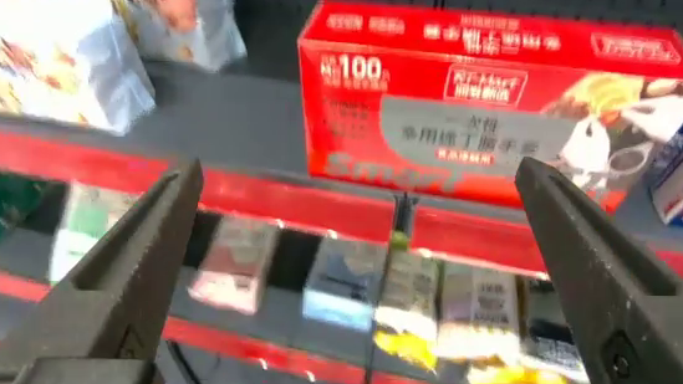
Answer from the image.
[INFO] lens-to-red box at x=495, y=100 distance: 25.5 cm
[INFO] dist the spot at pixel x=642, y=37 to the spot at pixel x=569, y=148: 7.8 cm
